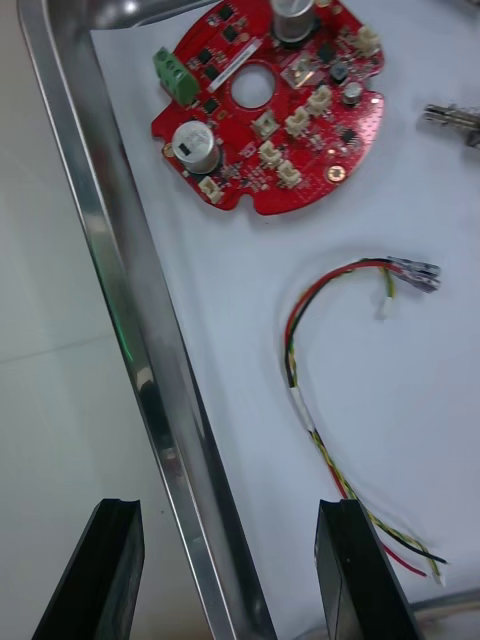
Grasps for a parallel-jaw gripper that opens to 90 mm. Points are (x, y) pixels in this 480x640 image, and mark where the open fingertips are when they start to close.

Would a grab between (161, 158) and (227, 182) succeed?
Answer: Yes

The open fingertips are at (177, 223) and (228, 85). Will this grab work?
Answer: Yes

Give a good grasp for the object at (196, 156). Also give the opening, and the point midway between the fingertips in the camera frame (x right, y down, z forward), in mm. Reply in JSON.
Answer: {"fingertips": [[156, 145], [242, 175]], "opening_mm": 38, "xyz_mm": [-13, -64, 157]}

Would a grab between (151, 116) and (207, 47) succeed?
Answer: Yes

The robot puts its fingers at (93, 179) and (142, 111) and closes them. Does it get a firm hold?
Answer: No

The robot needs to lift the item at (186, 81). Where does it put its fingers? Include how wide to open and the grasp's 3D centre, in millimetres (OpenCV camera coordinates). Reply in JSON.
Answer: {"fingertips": [[149, 110], [203, 48]], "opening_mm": 32, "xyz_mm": [-22, -97, 158]}

